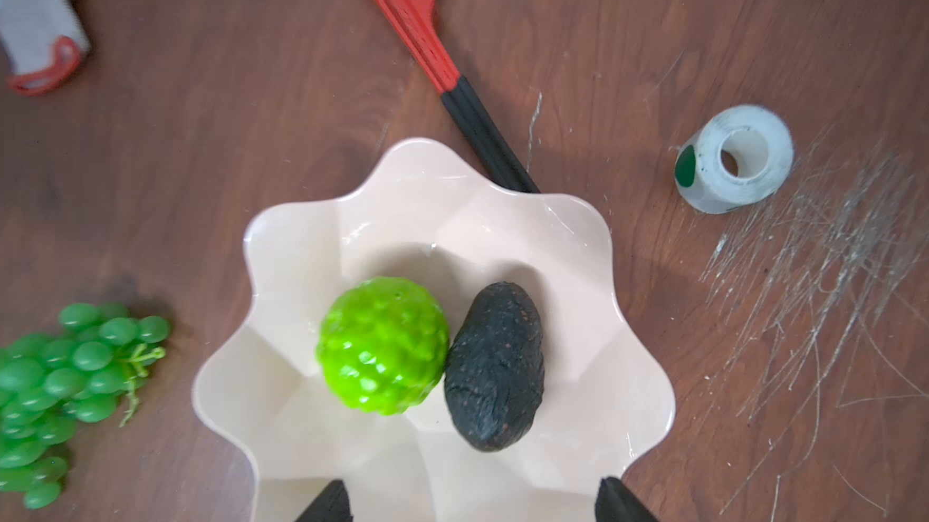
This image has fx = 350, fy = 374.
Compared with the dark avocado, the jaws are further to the left in the image.
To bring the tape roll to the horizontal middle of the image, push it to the left.
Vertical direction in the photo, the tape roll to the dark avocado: down.
